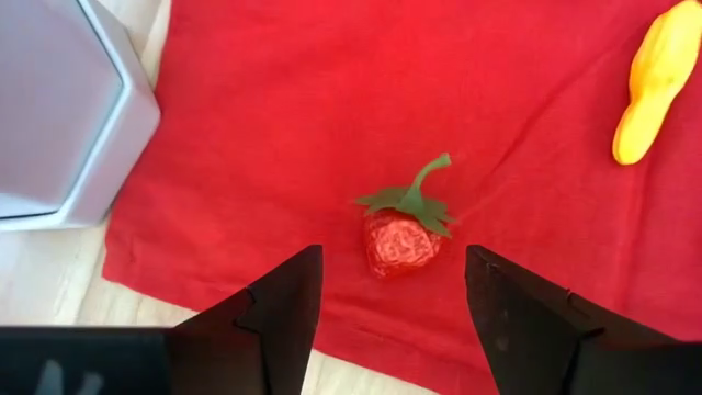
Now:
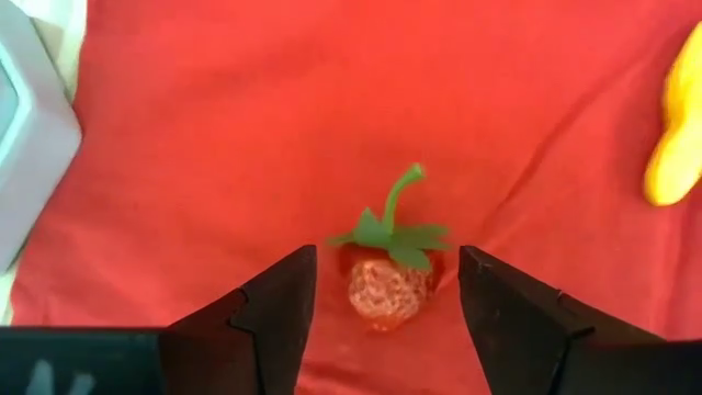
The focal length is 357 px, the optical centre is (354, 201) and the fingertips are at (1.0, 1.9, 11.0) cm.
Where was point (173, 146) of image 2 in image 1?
[233, 122]
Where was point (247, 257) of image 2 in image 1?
[291, 210]
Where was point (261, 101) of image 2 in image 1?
[303, 87]
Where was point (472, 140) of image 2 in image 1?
[473, 118]
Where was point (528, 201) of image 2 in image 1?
[517, 164]
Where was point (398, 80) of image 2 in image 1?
[415, 71]
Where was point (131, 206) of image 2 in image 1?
[198, 170]
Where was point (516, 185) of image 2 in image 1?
[507, 152]
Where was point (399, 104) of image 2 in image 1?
[415, 90]
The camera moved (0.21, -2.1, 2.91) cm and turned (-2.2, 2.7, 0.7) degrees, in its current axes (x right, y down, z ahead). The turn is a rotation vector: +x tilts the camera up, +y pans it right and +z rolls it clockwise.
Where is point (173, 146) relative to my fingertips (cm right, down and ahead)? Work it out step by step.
Match in image 1: (233, 122)
Lens distortion: small
With the camera's turn undone = (233, 122) rotated by (2.2, -2.7, -0.7) degrees = (212, 108)
Parallax in x = 212 − 173 = 39 px
Pixels from centre = 212 − 354 = -142 px
Depth = (focal length × move right − pixels from centre × move ahead) ÷ parallax = (357 × 0.21 − (-142) × 2.91) ÷ 39 = (74.97 − (-413.22)) ÷ 39 = 488.19 ÷ 39 = 12.5 cm
Right of the camera = (x − centre x) × depth ÷ focal length = (173 − 354) × 12.5 ÷ 357 = -6.3 cm
Down from the camera = (y − centre y) × depth ÷ focal length = (146 − 201) × 12.5 ÷ 357 = -1.9 cm
From the fingertips = (right, down, depth) − fingertips = (-6.3, -1.9, 12.5) − (1.0, 1.9, 11.0) = (-7.3, -3.8, 1.5) cm
Between the fingers? no
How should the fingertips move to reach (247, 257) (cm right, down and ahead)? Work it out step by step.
Match in image 1: (291, 210)
Lens distortion: small
With the camera's turn undone = (291, 210) rotated by (2.2, -2.7, -0.7) degrees = (274, 197)
Parallax in y = 197 − 257 = -60 px
Pixels from centre = 197 − 201 = -4 px
Depth = (focal length × move down − pixels from centre × move ahead) ÷ parallax = (357 × (-2.1) − (-4) × 2.91) ÷ (-60) = (-749.7 − (-11.64)) ÷ (-60) = -738.06 ÷ (-60) = 12.3 cm
Right of the camera = (x − centre x) × depth ÷ focal length = (247 − 354) × 12.3 ÷ 357 = -3.7 cm
Down from the camera = (y − centre y) × depth ÷ focal length = (257 − 201) × 12.3 ÷ 357 = 1.9 cm
From the fingertips = (right, down, depth) − fingertips = (-3.7, 1.9, 12.3) − (1.0, 1.9, 11.0) = (-4.7, 0.0, 1.3) cm
Between the fingers? maybe
